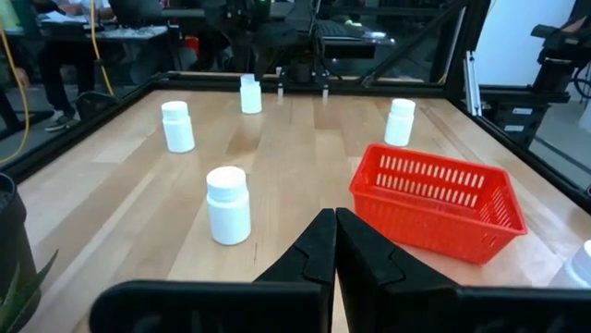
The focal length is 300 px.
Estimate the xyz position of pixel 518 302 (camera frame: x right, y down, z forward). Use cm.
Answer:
(2.5, 1.5, 3.4)

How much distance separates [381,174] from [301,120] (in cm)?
25.2

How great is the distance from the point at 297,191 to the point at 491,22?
683 mm

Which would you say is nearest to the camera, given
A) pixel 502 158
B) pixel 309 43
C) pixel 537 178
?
pixel 537 178

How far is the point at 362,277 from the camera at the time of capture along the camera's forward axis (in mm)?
69

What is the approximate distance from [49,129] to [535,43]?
3.006m

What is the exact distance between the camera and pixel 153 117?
0.568 metres

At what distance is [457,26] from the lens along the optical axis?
68.7cm

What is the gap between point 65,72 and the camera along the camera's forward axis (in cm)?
229.5

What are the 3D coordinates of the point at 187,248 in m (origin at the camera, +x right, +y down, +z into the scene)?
(-0.107, 0.076, 0.290)

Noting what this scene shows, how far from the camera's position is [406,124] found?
0.488 meters

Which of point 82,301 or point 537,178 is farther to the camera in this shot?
point 537,178

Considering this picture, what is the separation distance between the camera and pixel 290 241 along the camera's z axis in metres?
0.305

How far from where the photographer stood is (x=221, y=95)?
2.309 ft

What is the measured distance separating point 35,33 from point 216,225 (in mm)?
2300

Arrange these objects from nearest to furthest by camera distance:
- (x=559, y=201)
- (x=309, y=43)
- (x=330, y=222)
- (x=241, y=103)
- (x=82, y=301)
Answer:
1. (x=330, y=222)
2. (x=82, y=301)
3. (x=559, y=201)
4. (x=241, y=103)
5. (x=309, y=43)

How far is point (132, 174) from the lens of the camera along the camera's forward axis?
397 millimetres

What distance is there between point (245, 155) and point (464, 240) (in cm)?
31.0

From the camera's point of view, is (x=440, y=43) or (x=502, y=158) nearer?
(x=502, y=158)

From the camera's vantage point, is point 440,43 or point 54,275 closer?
point 54,275

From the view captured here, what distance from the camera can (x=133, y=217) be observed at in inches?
12.81

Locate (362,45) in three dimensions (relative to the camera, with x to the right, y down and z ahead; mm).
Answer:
(227, -438, 1053)

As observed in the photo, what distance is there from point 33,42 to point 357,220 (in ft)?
8.979
